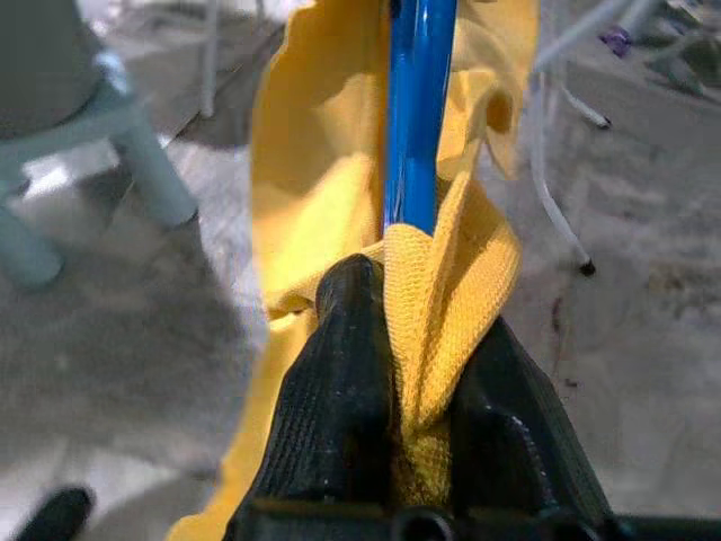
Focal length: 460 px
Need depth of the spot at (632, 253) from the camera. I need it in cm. 95.2 cm
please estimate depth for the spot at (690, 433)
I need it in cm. 80.0 cm
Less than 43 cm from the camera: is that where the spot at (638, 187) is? no
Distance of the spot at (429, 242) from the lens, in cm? 6.8 cm
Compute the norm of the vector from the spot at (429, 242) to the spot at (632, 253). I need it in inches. 41.2 in
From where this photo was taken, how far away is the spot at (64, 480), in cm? 65.1 cm
